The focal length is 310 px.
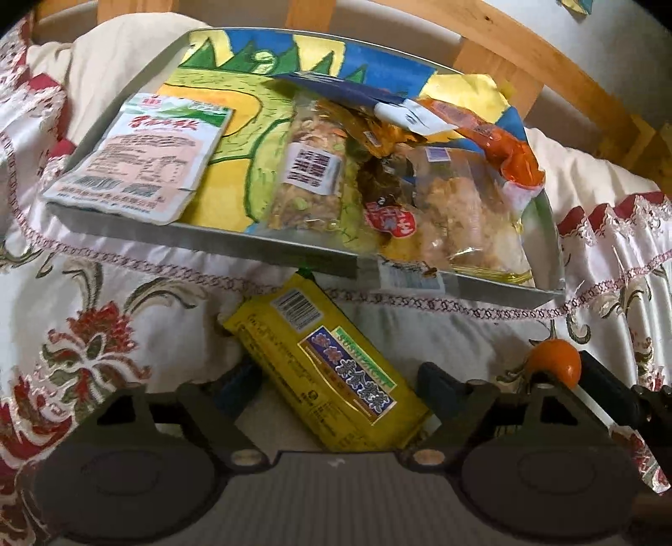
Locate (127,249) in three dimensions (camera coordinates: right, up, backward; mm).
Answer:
(-126, 25, -154)

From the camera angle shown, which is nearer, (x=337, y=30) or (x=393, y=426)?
(x=393, y=426)

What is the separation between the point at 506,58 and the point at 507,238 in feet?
0.813

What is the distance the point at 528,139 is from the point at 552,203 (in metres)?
0.081

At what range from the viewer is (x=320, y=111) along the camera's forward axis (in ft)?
0.612

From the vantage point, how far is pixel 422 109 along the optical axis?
0.171 meters

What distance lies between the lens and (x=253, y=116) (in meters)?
0.216

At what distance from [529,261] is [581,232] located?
62 millimetres

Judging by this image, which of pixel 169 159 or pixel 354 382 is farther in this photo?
pixel 169 159

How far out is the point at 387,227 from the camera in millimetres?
159

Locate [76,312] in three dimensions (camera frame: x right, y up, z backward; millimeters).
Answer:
(-140, -11, -123)

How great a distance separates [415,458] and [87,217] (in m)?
0.199

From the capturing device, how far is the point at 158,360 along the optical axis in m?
0.129

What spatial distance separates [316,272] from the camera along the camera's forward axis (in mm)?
171

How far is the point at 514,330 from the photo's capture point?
0.176 metres

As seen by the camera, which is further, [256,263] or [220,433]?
[256,263]

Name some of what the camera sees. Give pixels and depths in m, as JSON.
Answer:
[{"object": "yellow snack packet", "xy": [324, 365], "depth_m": 0.137}, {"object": "grey tray", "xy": [260, 245], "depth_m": 0.150}]

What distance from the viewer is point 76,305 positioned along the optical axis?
124 mm
